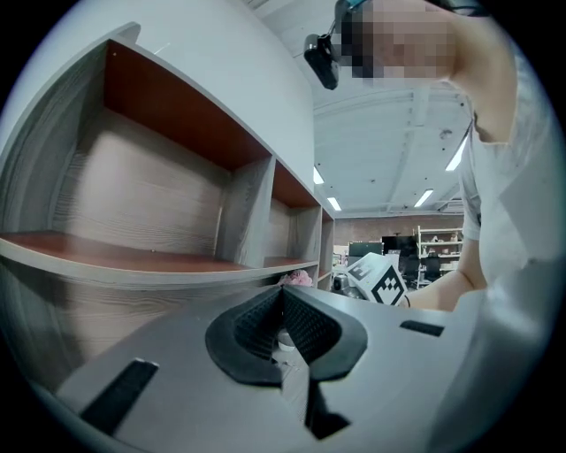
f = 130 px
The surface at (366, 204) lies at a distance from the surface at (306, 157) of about 456.9 cm.
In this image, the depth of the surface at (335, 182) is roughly 336.2 cm.
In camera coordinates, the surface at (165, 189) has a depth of 19.2 cm.
